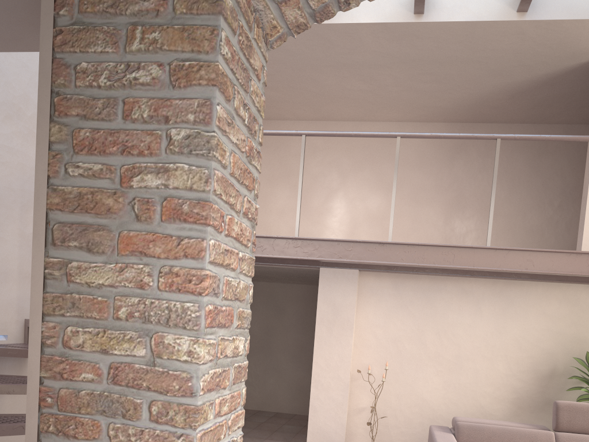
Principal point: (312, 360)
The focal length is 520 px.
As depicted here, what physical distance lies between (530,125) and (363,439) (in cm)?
472

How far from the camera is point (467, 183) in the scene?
23.0ft

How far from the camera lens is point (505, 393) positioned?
5340mm

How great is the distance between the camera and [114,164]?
123 centimetres

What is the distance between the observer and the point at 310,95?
6481 millimetres

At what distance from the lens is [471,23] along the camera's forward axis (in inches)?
187

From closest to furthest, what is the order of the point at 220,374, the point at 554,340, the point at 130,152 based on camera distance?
the point at 130,152 → the point at 220,374 → the point at 554,340

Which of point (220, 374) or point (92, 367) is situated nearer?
point (92, 367)

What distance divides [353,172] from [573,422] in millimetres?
4559

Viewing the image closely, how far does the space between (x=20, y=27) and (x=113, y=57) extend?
54cm

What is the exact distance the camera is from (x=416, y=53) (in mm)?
5311

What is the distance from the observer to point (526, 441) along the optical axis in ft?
14.2

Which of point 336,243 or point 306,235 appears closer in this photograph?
point 336,243

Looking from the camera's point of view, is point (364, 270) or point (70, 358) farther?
point (364, 270)

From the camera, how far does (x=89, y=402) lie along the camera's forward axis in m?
1.28

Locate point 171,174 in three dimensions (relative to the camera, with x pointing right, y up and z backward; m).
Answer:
(-0.32, 0.43, -1.21)

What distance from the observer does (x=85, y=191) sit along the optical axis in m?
1.24

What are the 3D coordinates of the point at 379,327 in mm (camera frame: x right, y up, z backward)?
(716, 351, -5513)

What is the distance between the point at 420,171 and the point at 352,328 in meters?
3.02

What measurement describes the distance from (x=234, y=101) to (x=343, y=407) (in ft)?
14.2

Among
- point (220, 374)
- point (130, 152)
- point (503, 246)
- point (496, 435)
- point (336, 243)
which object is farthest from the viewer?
point (503, 246)

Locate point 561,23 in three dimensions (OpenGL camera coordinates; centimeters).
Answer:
(221, 299, -463)

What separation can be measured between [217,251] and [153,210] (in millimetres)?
171
